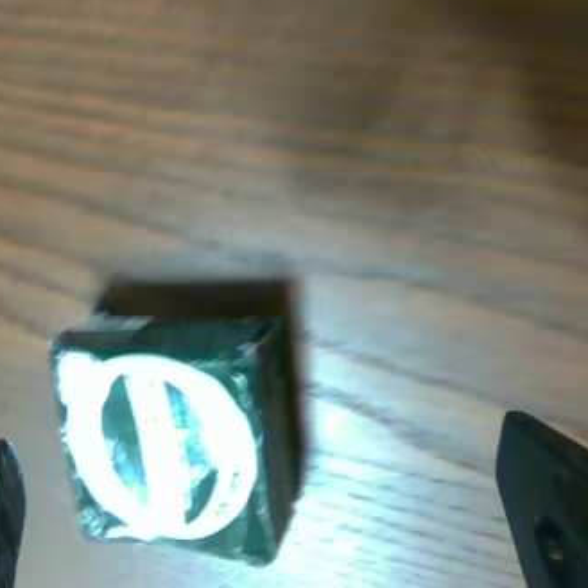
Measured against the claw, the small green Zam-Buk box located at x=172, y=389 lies left.
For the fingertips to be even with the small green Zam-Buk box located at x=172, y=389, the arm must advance 51 mm.
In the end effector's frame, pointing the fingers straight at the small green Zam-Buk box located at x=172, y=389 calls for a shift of 18 mm to the left and 21 mm down.
